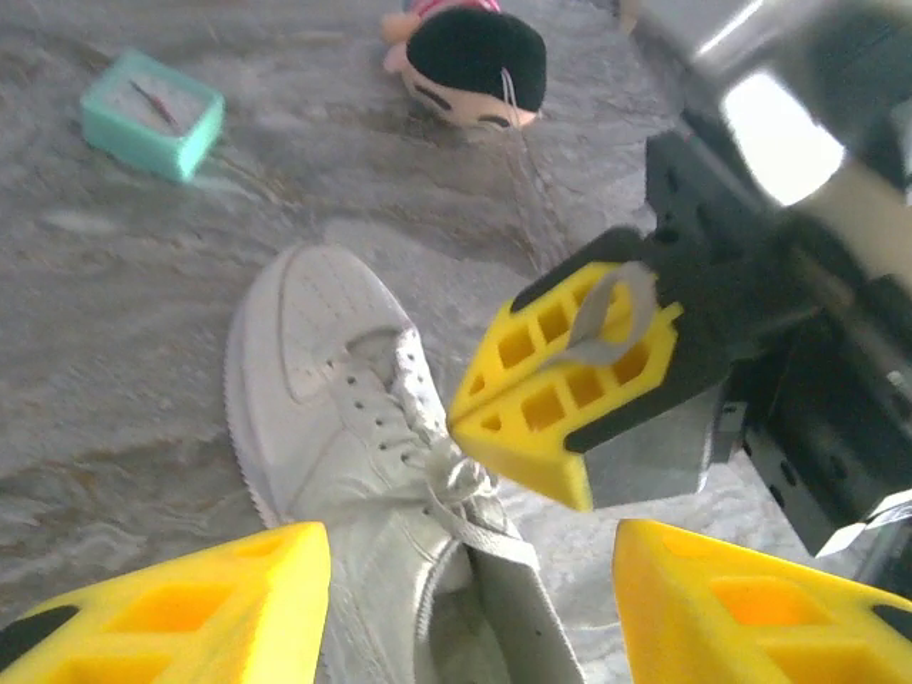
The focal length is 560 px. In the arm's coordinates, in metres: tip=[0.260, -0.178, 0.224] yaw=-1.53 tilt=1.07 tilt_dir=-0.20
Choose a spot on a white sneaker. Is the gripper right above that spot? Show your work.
White sneaker: pixel (438, 599)
Spot straight below the gripper: (294, 648)
Gap right in the picture ≈ 0.045 m
Gap up in the picture ≈ 0.014 m
Picture right, in the arm's axes = (cos(yaw), sin(yaw)) = (cos(-1.53), sin(-1.53)) = (0.041, -0.999)
Picture up, in the arm's axes = (-sin(yaw), cos(yaw)) = (0.999, 0.041)
Move = gap right × picture right + gap up × picture up = 0.045 × (0.041, -0.999) + 0.014 × (0.999, 0.041) = (0.016, -0.044) m
Target = tip + move = (0.260, -0.178) + (0.016, -0.044) = (0.276, -0.222) m
Distance to move = √(0.016² + (-0.044)²) = 0.047 m
Lined up (within 0.02 m)? 0.047 ≥ 0.02, so no
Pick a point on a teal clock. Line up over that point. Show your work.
Teal clock: pixel (153, 117)
Spot straight below the gripper: (294, 648)
Gap right in the picture ≈ -0.132 m
Gap up in the picture ≈ 0.271 m
Picture right, in the arm's axes = (cos(yaw), sin(yaw)) = (cos(-1.53), sin(-1.53)) = (0.041, -0.999)
Picture up, in the arm's axes = (-sin(yaw), cos(yaw)) = (0.999, 0.041)
Move = gap right × picture right + gap up × picture up = -0.132 × (0.041, -0.999) + 0.271 × (0.999, 0.041) = (0.265, 0.143) m
Target = tip + move = (0.260, -0.178) + (0.265, 0.143) = (0.525, -0.035) m
Distance to move = √(0.265² + 0.143²) = 0.301 m
Lined up already (within 0.02 m)? 0.301 ≥ 0.02, so no
